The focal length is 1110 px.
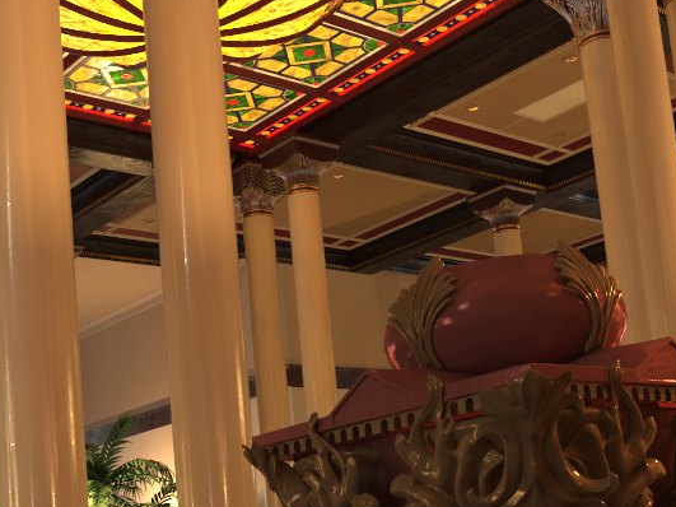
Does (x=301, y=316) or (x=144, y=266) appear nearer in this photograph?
(x=301, y=316)

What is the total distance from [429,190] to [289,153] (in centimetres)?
361

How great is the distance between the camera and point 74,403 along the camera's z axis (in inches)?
170

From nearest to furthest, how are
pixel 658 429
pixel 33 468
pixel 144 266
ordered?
pixel 658 429
pixel 33 468
pixel 144 266

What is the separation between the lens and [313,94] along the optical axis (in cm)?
1179

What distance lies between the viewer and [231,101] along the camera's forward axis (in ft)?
38.9

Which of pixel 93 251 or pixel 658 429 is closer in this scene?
pixel 658 429

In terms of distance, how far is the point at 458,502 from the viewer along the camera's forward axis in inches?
42.9

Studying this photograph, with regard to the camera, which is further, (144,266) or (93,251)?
(144,266)

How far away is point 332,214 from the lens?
1583 centimetres

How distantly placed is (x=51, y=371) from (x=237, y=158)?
29.7 ft

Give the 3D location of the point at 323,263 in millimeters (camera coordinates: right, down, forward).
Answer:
(-138, 115, 12046)

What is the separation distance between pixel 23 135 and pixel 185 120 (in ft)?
2.71

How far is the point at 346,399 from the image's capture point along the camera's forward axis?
47.7 inches

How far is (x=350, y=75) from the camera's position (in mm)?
11452

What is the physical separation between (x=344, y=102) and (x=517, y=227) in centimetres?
353

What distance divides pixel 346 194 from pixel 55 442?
11.0 meters

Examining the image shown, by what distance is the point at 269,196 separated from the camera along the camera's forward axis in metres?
12.8

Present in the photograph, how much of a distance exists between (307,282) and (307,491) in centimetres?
1060

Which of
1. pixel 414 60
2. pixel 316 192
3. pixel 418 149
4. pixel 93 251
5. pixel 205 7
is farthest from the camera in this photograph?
pixel 93 251

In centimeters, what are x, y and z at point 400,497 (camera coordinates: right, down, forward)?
(7, 26, 115)

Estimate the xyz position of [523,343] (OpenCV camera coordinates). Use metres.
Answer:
(0.21, 0.10, 1.22)

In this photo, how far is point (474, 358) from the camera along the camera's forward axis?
1.24m
